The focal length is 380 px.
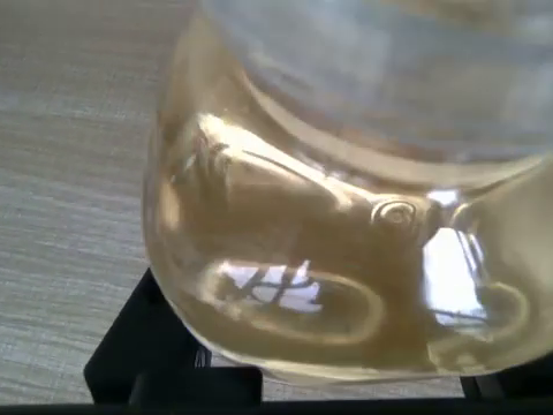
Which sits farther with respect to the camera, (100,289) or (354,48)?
(354,48)

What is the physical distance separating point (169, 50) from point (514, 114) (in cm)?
21.9

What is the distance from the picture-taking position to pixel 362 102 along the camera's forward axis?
8.87 inches

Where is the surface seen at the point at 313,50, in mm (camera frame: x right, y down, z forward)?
(24, -101, 240)

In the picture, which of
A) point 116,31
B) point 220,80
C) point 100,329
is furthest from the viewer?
point 116,31

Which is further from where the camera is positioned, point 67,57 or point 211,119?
point 67,57

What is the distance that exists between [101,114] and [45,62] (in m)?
0.07

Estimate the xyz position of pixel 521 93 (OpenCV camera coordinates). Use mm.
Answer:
(147, -68, 221)

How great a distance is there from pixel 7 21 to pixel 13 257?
0.613 ft

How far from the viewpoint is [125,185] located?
0.21 meters

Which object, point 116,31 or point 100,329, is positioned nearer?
point 100,329

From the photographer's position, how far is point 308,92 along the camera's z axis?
0.22m

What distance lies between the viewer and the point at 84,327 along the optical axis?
0.572ft

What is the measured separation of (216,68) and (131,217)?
96mm

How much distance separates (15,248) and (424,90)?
0.804 feet

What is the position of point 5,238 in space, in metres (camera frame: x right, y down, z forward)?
(-0.139, 0.016, 0.196)

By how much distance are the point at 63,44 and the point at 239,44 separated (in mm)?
126

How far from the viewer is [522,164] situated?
19.0 cm

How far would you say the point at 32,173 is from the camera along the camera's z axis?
0.700 feet

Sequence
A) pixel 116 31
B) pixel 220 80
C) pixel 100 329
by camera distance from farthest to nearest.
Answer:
pixel 116 31, pixel 220 80, pixel 100 329

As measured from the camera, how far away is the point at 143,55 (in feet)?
0.83

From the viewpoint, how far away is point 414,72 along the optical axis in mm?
236

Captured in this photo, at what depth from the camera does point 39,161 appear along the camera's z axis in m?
0.22
